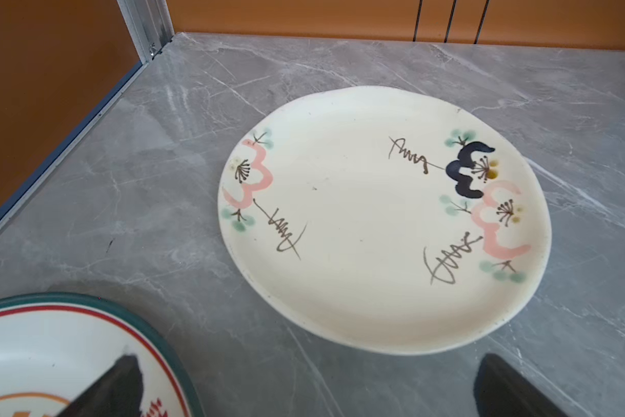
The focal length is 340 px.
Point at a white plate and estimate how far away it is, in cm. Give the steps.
Position in the image: (386, 229)
Endpoints: (220, 180), (547, 259)
Size in pixels = √((547 − 220)² + (259 − 180)²) = 336 px
Physical size ≈ 18.8 cm
Distance = focal length × physical size ÷ size in pixels = 340 × 18.8 ÷ 336 = 19.0 cm
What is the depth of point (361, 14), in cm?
42.1
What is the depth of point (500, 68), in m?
0.34
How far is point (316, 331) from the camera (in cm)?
15.5
